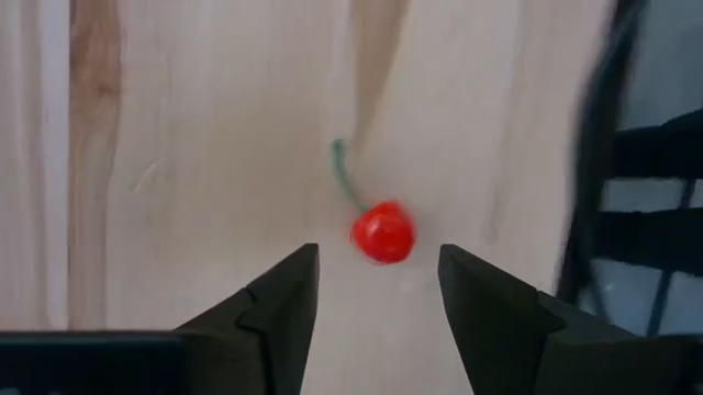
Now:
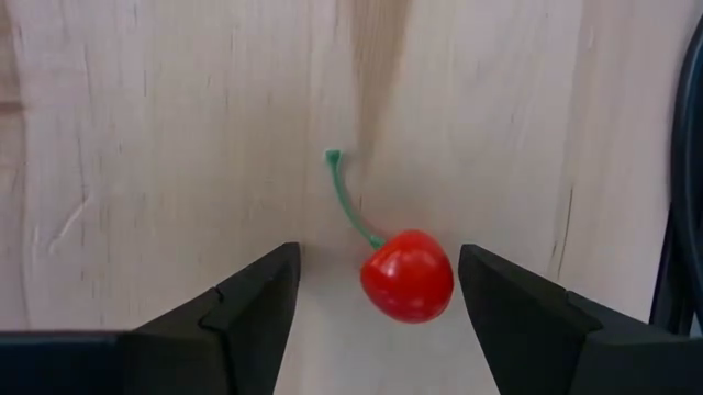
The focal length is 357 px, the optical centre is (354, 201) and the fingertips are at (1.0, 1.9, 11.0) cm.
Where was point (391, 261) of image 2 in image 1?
[374, 222]
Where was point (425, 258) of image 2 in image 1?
[398, 221]
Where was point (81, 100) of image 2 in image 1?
[161, 88]
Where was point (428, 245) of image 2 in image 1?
[401, 211]
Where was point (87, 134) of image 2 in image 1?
[163, 113]
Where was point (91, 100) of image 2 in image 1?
[168, 89]
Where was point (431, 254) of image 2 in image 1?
[402, 217]
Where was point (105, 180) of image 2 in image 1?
[171, 148]
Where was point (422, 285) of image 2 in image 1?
[394, 239]
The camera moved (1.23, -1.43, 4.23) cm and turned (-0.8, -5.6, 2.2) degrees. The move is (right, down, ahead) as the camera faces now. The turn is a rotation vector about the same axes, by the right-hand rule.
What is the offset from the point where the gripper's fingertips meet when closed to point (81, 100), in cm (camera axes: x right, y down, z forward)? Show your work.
Match in image 1: (161, 88)
Lens distortion: small
Corrected for the turn = (161, 88) rotated by (0.8, 5.6, -2.2) degrees = (199, 94)
Shift in x = 199 - 81 = 118 px
Pixels from centre = 199 - 354 = -155 px
Depth = (focal length * move right - pixels from centre * move ahead) / shift = (357 * 1.23 - (-155) * 4.23) / 118 = (439.11 - (-655.65)) / 118 = 1094.76 / 118 = 9.3 cm
Right of the camera = (x - centre x) * depth / focal length = (81 - 354) * 9.3 / 357 = -7.1 cm
Down from the camera = (y - centre y) * depth / focal length = (100 - 201) * 9.3 / 357 = -2.6 cm
From the fingertips = (right, down, depth) - fingertips = (-7.1, -2.6, 9.3) - (1.0, 1.9, 11.0) = (-8.1, -4.5, -1.7) cm
Between the fingers? no
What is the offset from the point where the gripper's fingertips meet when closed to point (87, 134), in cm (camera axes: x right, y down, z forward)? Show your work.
Match in image 1: (163, 113)
Lens distortion: small
Corrected for the turn = (163, 113) rotated by (0.8, 5.6, -2.2) degrees = (202, 118)
Shift in x = 202 - 87 = 115 px
Pixels from centre = 202 - 354 = -152 px
Depth = (focal length * move right - pixels from centre * move ahead) / shift = (357 * 1.23 - (-152) * 4.23) / 115 = (439.11 - (-642.96)) / 115 = 1082.07 / 115 = 9.4 cm
Right of the camera = (x - centre x) * depth / focal length = (87 - 354) * 9.4 / 357 = -7.0 cm
Down from the camera = (y - centre y) * depth / focal length = (134 - 201) * 9.4 / 357 = -1.8 cm
From the fingertips = (right, down, depth) - fingertips = (-7.0, -1.8, 9.4) - (1.0, 1.9, 11.0) = (-8.0, -3.7, -1.6) cm
Between the fingers? no
